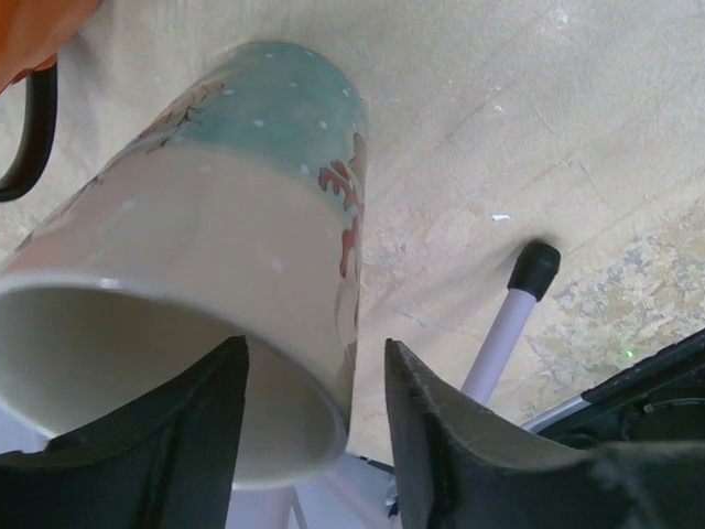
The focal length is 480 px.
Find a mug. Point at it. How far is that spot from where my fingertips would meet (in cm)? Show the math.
Where the fingertips would meet: pixel (315, 346), depth ≈ 14.8 cm
Mug: pixel (195, 252), depth ≈ 9.1 cm
Forward = object depth - fingertip depth = 9.1 - 14.8 = -5.7 cm
Right of the fingertips ≈ -2.0 cm
Down from the fingertips ≈ -2.7 cm
Distance = sqrt(forward^2 + right^2 + down^2) = sqrt((-5.7)^2 + (-2.0)^2 + (-2.7)^2) = 6.6 cm
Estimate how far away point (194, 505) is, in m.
0.089
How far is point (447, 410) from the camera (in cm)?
8.6
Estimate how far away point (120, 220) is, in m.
0.093
